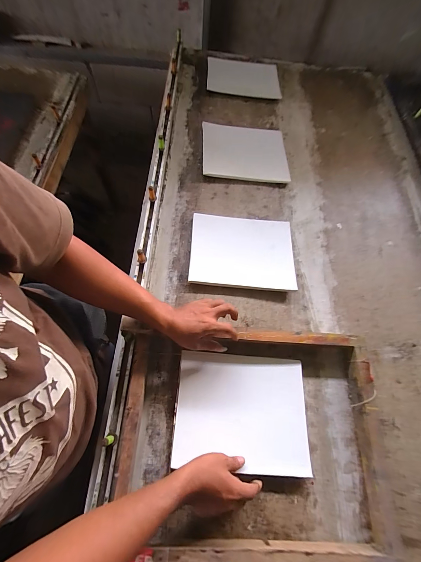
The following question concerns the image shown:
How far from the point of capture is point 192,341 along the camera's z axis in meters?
0.52

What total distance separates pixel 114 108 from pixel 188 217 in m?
1.05

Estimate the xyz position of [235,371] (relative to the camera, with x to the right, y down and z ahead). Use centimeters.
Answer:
(5.6, 20.0, 57.6)

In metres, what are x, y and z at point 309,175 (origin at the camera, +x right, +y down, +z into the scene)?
(0.310, -0.329, 0.821)

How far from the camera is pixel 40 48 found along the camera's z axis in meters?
1.15

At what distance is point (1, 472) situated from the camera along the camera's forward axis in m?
0.28

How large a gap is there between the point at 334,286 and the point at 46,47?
1.55 meters

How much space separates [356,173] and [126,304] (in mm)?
804

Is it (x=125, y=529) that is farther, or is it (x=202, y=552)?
(x=202, y=552)

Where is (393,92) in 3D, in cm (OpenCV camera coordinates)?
(66.6, -68.4, 95.3)

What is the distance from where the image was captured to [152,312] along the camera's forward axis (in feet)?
1.63

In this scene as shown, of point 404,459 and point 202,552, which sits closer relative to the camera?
point 202,552

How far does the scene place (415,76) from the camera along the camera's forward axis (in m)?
1.27

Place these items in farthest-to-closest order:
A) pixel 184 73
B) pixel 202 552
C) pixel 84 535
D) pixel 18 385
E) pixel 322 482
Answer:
pixel 184 73 > pixel 322 482 > pixel 202 552 > pixel 84 535 > pixel 18 385

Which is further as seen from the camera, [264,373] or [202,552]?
[264,373]

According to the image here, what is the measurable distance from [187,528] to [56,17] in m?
1.76

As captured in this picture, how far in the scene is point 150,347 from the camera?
1.908ft

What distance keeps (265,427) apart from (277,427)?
0.02 meters

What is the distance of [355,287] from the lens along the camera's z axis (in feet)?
2.24

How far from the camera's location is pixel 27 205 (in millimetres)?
317

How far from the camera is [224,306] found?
541 mm

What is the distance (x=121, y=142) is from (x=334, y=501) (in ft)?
5.60

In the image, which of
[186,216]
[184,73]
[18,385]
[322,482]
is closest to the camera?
[18,385]
